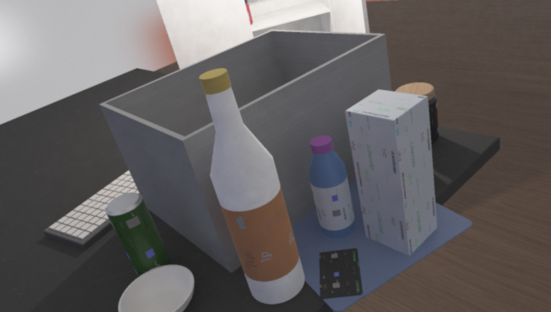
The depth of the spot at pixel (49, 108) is 165.8 cm.
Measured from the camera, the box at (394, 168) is 53.0 cm away.
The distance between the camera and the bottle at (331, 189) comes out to 61.1 cm.
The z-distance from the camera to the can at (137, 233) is 61.8 cm.
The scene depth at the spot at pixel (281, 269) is 54.7 cm.
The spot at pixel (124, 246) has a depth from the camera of 63.2 cm.
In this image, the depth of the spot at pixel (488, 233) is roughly 175.6 cm.
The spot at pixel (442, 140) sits 82.7 cm from the camera.
